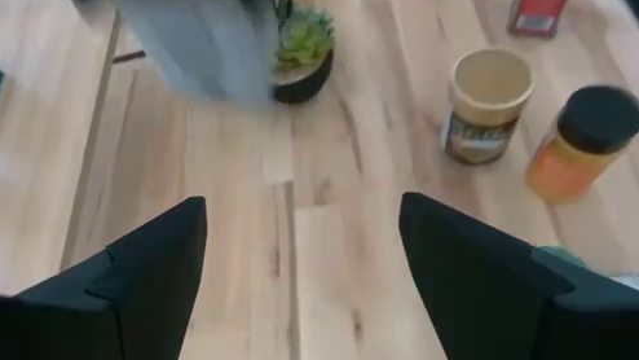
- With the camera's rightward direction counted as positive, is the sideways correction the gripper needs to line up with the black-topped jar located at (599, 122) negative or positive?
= positive
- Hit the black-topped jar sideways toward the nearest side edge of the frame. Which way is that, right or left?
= right
